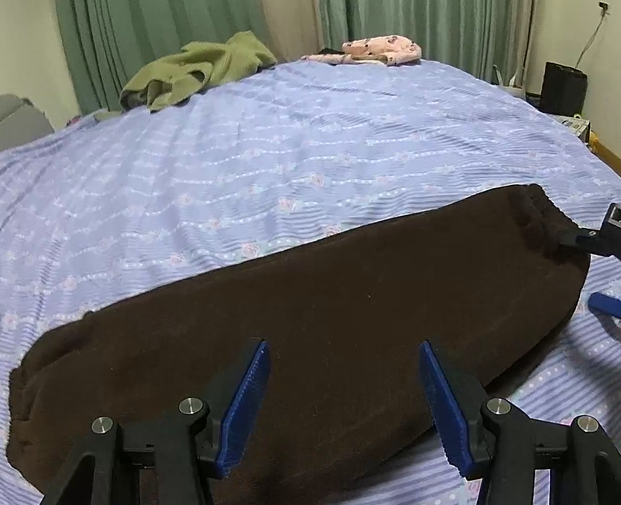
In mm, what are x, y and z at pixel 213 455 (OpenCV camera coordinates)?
(-24, 47, 62)

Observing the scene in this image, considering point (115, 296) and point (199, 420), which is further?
point (115, 296)

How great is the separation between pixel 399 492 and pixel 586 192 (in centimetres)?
48.4

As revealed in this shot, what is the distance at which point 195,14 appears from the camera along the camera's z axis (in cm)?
148.9

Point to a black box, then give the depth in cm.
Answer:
[563,89], 146.3 cm

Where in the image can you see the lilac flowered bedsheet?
[296, 159]

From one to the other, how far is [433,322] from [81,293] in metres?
0.38

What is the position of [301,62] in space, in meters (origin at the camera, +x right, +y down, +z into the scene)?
(-0.051, -0.712, 1.058)

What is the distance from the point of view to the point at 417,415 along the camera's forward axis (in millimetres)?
153

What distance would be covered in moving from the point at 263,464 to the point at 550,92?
100.91 inches

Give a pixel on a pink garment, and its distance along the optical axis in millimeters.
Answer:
(385, 52), 967 millimeters

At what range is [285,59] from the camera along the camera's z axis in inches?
67.38

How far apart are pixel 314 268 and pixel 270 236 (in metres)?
0.10

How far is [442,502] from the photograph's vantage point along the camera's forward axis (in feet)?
0.46

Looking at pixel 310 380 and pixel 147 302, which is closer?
pixel 310 380

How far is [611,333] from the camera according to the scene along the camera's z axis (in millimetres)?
193

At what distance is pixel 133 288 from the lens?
303 mm

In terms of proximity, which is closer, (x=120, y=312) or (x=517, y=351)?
(x=517, y=351)

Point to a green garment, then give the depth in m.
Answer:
(197, 70), 0.887 m

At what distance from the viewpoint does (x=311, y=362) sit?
0.18 m

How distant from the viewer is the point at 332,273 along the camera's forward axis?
0.23m
